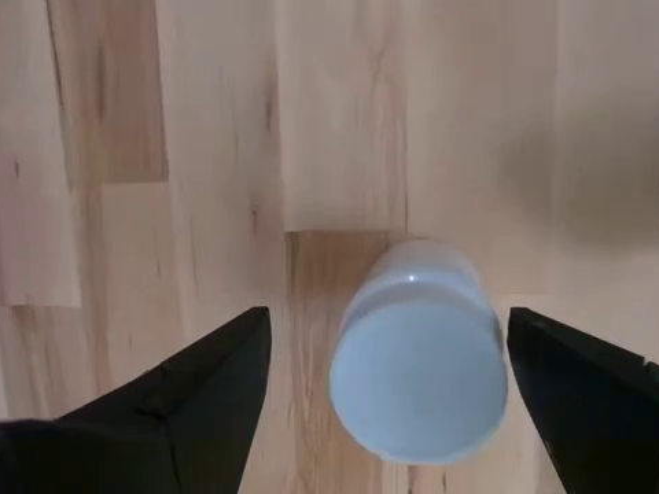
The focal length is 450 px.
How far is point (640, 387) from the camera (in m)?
0.066
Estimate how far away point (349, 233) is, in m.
0.157
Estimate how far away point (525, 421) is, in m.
0.158
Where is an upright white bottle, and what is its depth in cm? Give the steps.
Location: (418, 358)
Edges: (335, 351), (503, 351)
Apparent size = 503 - 335 = 168 px
Physical size ≈ 3.3 cm
Depth = focal length × physical size / apparent size = 450 × 3.3 / 168 = 8.8 cm
